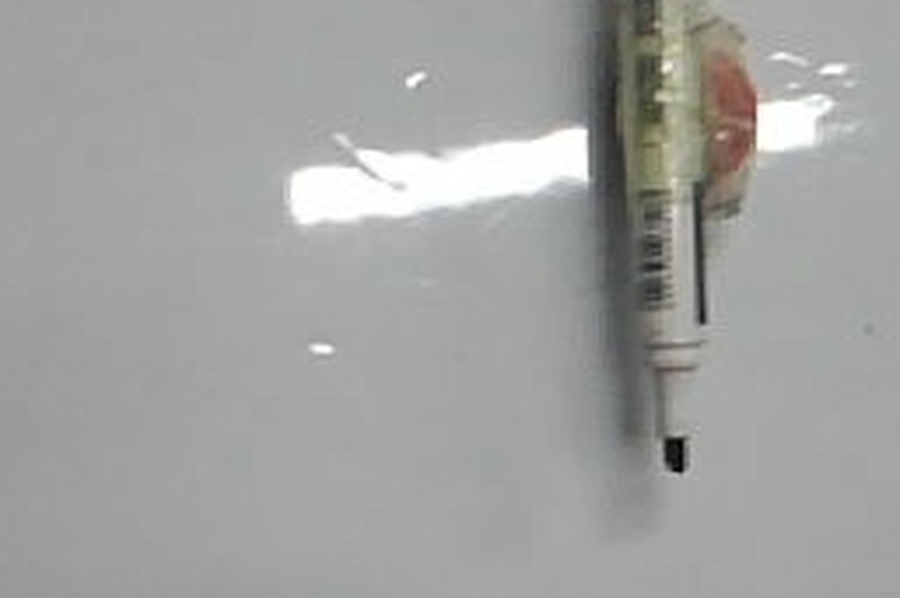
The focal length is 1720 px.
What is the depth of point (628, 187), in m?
0.358
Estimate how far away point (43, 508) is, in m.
0.341
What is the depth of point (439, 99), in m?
0.348
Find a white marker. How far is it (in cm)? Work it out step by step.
Pixel: (663, 99)
Endpoints: (617, 117), (701, 113)
Size in the image = √((701 - 617)² + (117 - 113)²) = 84 px
True size ≈ 1.6 cm
Distance from the camera = focal length × true size / size in the image = 1720 × 1.6 / 84 = 32.8 cm
